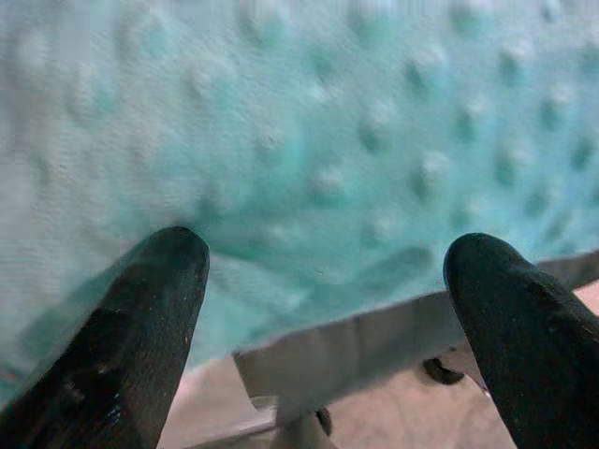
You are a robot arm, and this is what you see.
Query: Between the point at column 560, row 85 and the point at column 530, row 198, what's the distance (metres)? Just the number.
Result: 0.034
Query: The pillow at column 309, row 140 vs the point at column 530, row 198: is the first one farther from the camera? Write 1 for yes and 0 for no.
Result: 0
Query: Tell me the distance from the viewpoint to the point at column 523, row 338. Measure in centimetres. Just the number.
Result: 6.9
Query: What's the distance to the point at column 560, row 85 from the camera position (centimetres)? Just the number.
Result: 10.4
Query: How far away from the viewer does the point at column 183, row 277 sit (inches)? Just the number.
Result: 3.2
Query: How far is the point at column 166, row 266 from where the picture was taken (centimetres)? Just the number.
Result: 7.9
